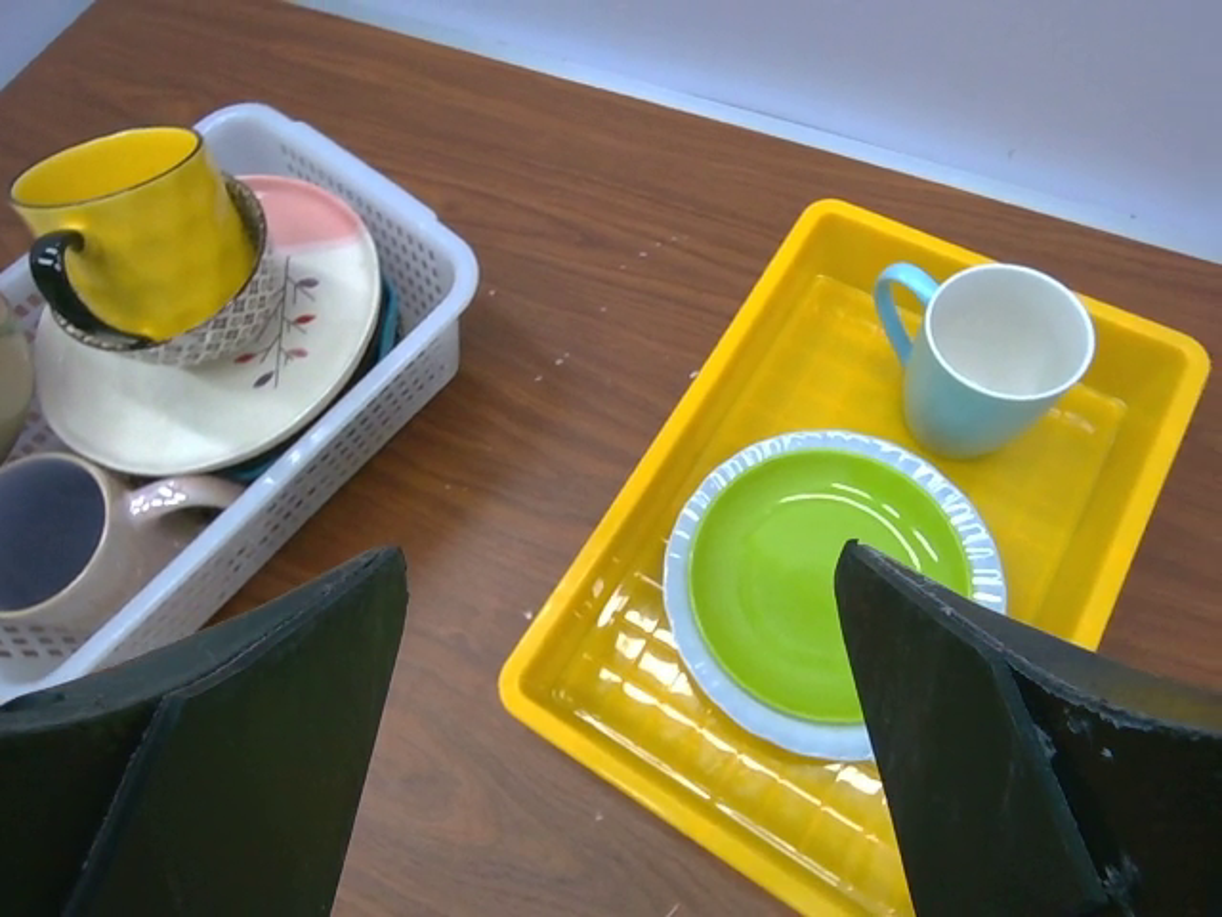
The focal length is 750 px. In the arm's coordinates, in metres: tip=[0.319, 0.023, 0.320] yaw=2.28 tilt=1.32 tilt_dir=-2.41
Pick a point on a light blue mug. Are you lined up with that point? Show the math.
Light blue mug: pixel (1003, 342)
Where the gripper would land if lowered vertically: (680, 733)
Error right in the image ≈ 0.191 m
Error up in the image ≈ 0.198 m
Image right, in the arm's axes = (cos(yaw), sin(yaw)) = (cos(2.28), sin(2.28)) = (-0.651, 0.759)
Image up, in the arm's axes = (-sin(yaw), cos(yaw)) = (-0.759, -0.651)
Move = error right × image right + error up × image up = 0.191 × (-0.651, 0.759) + 0.198 × (-0.759, -0.651) = (-0.275, 0.016) m
Goal = tip + move = (0.319, 0.023) + (-0.275, 0.016) = (0.044, 0.039) m
Length of the move = √((-0.275)² + 0.016²) = 0.275 m
Lined up (within 0.02 m)? 0.275 ≥ 0.02, so no
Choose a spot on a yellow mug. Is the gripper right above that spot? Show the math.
Yellow mug: pixel (142, 253)
Where the gripper would land if lowered vertically: (680, 733)
Error right in the image ≈ -0.234 m
Error up in the image ≈ 0.189 m
Image right, in the arm's axes = (cos(yaw), sin(yaw)) = (cos(2.28), sin(2.28)) = (-0.651, 0.759)
Image up, in the arm's axes = (-sin(yaw), cos(yaw)) = (-0.759, -0.651)
Move = error right × image right + error up × image up = -0.234 × (-0.651, 0.759) + 0.189 × (-0.759, -0.651) = (0.009, -0.301) m
Goal = tip + move = (0.319, 0.023) + (0.009, -0.301) = (0.328, -0.278) m
Length of the move = √(0.009² + (-0.301)²) = 0.301 m
Lined up (within 0.02 m)? 0.301 ≥ 0.02, so no
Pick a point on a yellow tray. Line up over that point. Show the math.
Yellow tray: pixel (596, 679)
Where the gripper would land if lowered vertically: (680, 733)
Error right in the image ≈ -0.048 m
Error up in the image ≈ 0.030 m
Image right, in the arm's axes = (cos(yaw), sin(yaw)) = (cos(2.28), sin(2.28)) = (-0.651, 0.759)
Image up, in the arm's axes = (-sin(yaw), cos(yaw)) = (-0.759, -0.651)
Move = error right × image right + error up × image up = -0.048 × (-0.651, 0.759) + 0.030 × (-0.759, -0.651) = (0.008, -0.056) m
Goal = tip + move = (0.319, 0.023) + (0.008, -0.056) = (0.327, -0.033) m
Length of the move = √(0.008² + (-0.056)²) = 0.057 m
Lined up already (within 0.02 m)? 0.057 ≥ 0.02, so no
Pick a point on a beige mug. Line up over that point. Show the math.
Beige mug: pixel (86, 535)
Where the gripper would land if lowered vertically: (680, 733)
Error right in the image ≈ -0.292 m
Error up in the image ≈ 0.083 m
Image right, in the arm's axes = (cos(yaw), sin(yaw)) = (cos(2.28), sin(2.28)) = (-0.651, 0.759)
Image up, in the arm's axes = (-sin(yaw), cos(yaw)) = (-0.759, -0.651)
Move = error right × image right + error up × image up = -0.292 × (-0.651, 0.759) + 0.083 × (-0.759, -0.651) = (0.127, -0.276) m
Goal = tip + move = (0.319, 0.023) + (0.127, -0.276) = (0.446, -0.253) m
Length of the move = √(0.127² + (-0.276)²) = 0.304 m
Lined up already (within 0.02 m)? 0.304 ≥ 0.02, so no
